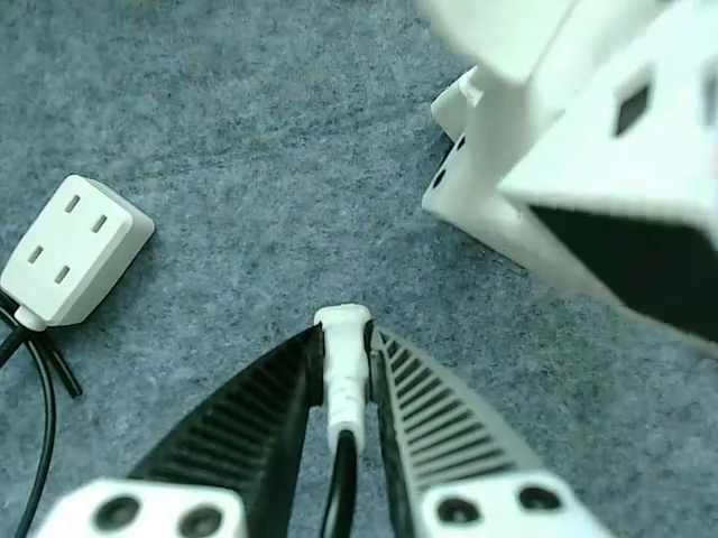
[request] Work out which of the white two-prong plug at (342, 363) and the white outlet socket at (67, 248) is closer to the camera. Use a full sentence.
[reply] Out of the white two-prong plug at (342, 363) and the white outlet socket at (67, 248), closest to the camera is the white two-prong plug.
[request] How much distance separates the camera from the spot at (358, 423)? Use a full sentence.
[reply] In this image, the depth of the spot at (358, 423) is roughly 11.1 centimeters.
[request] Figure out whether the spot at (353, 31) or the spot at (541, 482) is nearer the camera. Use a full sentence.
[reply] Looking at the spot at (541, 482) and the spot at (353, 31), the camera sits closer to the spot at (541, 482).
[request] depth of the spot at (120, 63)
Use a full sentence.
[reply] In camera coordinates, the spot at (120, 63) has a depth of 19.7 centimeters.
[request] What's the camera depth reading for the spot at (121, 215)? Use a full sentence.
[reply] Relative to the camera, the spot at (121, 215) sits at a depth of 17.6 centimeters.
